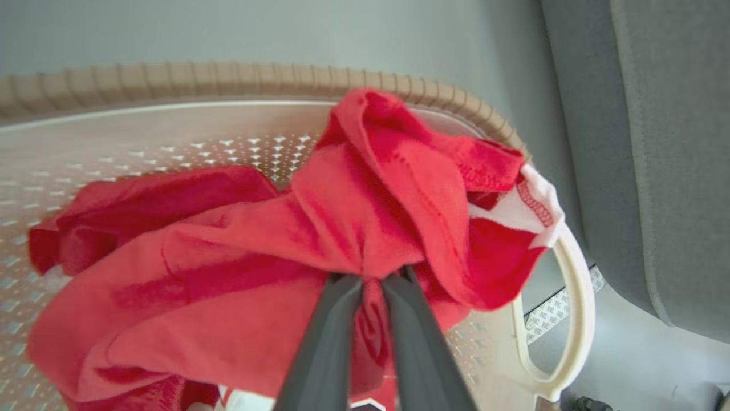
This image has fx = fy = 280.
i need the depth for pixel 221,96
~9.7 centimeters.
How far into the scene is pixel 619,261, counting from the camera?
~30.1 centimeters.
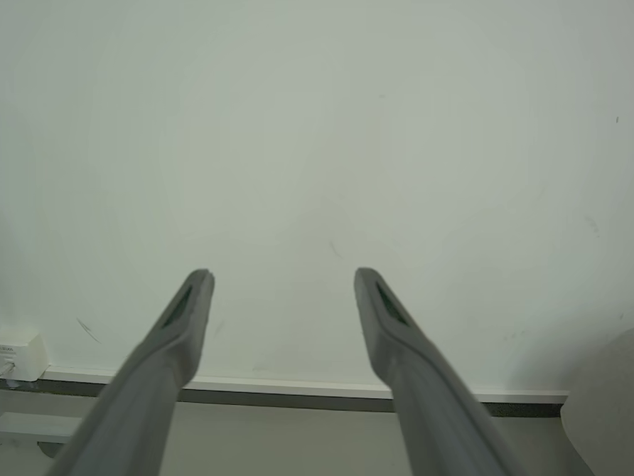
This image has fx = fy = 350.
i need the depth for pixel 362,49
~50.0 centimeters.
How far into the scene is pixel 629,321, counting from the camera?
~70.0 centimeters.
